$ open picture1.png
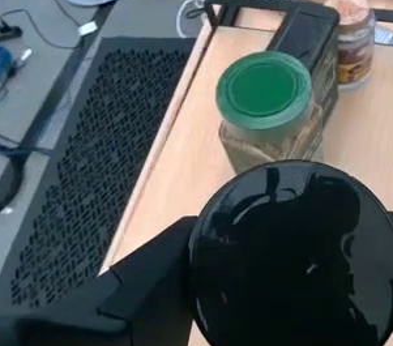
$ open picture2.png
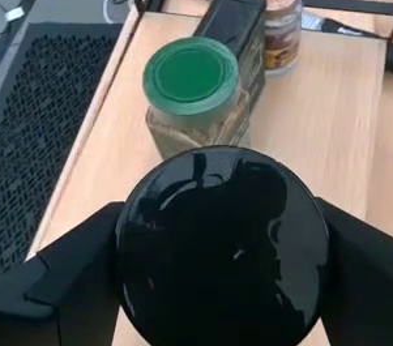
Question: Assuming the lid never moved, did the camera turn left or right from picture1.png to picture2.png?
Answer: Right.

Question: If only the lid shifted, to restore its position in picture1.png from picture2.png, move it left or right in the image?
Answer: Right.

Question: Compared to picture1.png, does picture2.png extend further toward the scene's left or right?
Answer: Right.

